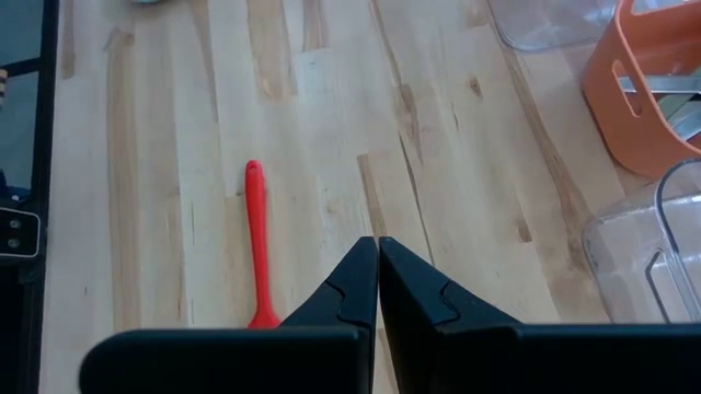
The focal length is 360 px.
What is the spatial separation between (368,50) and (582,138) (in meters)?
0.220

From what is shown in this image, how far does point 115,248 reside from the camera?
0.339 meters

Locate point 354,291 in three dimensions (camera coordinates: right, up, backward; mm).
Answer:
(1, -19, -71)

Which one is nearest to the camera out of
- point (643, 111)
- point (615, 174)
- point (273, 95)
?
point (643, 111)

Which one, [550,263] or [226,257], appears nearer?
[550,263]

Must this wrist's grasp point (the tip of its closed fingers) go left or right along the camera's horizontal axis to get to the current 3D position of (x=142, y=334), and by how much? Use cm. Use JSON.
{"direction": "left", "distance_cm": 3.1}

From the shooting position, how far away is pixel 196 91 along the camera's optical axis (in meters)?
0.378

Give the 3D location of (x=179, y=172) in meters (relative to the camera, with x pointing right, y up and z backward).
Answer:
(-0.169, 0.025, -0.354)

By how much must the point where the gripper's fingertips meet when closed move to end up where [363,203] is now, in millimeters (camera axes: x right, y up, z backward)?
(2, 13, -218)

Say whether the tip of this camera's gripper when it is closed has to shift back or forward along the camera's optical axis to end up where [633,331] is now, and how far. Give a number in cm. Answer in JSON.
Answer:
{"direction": "back", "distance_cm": 7.3}

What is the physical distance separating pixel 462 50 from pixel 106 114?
38.2 centimetres

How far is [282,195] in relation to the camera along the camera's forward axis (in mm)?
337

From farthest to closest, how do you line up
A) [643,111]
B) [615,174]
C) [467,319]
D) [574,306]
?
[615,174] → [574,306] → [643,111] → [467,319]

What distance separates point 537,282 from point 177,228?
12.72 inches

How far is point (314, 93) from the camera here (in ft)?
1.190

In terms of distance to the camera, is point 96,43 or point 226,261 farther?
point 96,43

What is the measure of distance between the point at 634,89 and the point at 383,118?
196 millimetres

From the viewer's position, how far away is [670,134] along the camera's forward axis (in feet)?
0.779

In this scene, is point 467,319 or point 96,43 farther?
point 96,43

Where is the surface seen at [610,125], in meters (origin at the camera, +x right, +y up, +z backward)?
(0.221, 0.061, -0.299)

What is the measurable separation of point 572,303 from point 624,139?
139mm

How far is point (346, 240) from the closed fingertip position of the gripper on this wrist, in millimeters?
211

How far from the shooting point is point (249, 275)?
31.9cm

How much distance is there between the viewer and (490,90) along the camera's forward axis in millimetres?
344

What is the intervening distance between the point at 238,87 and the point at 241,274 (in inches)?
7.62

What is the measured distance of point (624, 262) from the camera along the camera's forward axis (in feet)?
0.952

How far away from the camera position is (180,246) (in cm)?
33.3
